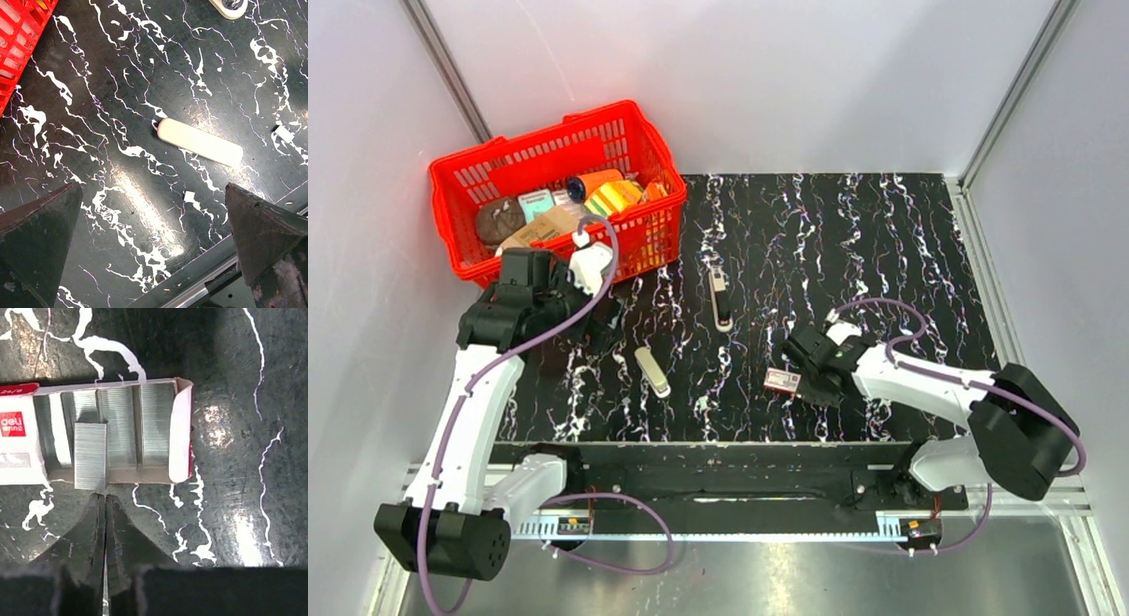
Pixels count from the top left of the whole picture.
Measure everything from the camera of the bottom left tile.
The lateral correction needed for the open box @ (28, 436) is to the left.
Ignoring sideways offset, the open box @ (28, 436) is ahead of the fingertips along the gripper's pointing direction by 15mm.
